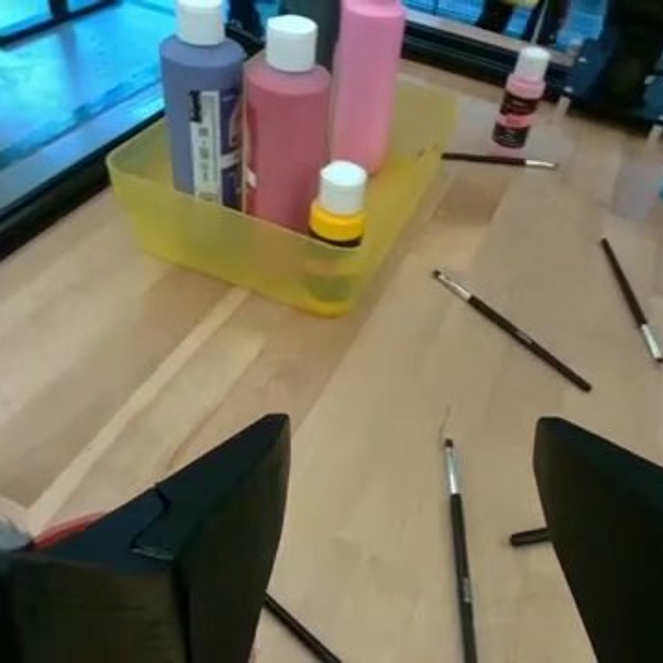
1. Interpolating halfway from the purple bottle at <203, 113> toward the small yellow bottle at <336, 203>, is the new point to the left or right of where you started?
Right
2. To check whether a tray fits between them, you run a ruler from the small yellow bottle at <336, 203> toward the purple bottle at <203, 113>. Which way in the picture does it point, right or left?
Left
